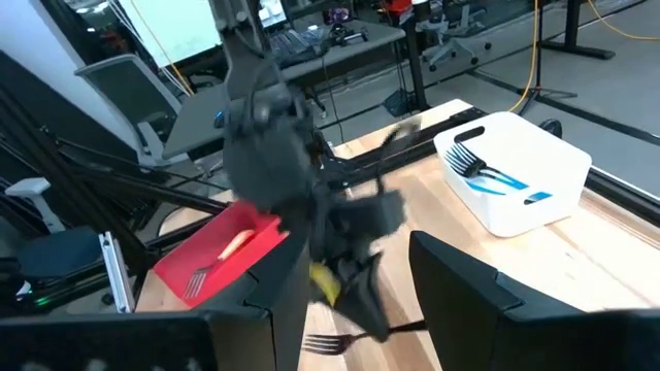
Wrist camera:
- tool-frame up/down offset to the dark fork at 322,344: Down 27.1 cm.
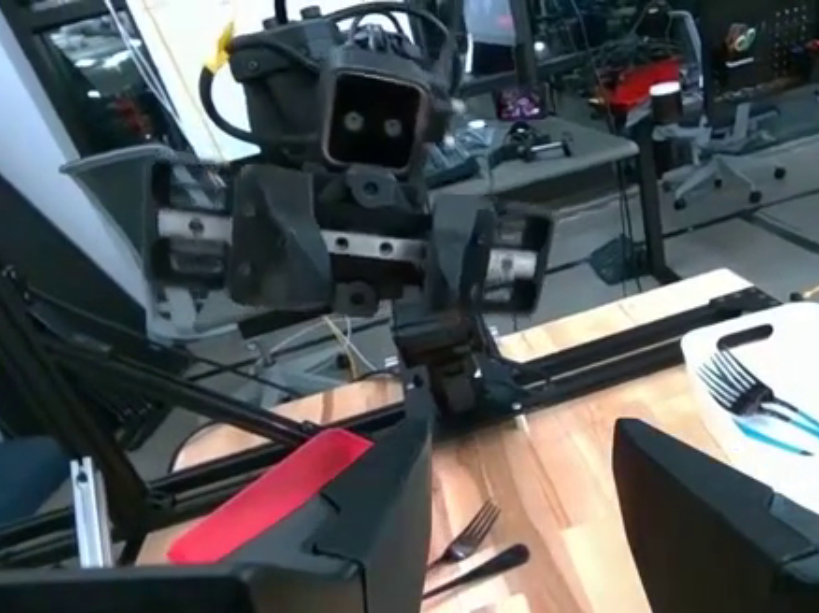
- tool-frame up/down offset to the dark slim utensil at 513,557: Down 29.0 cm.
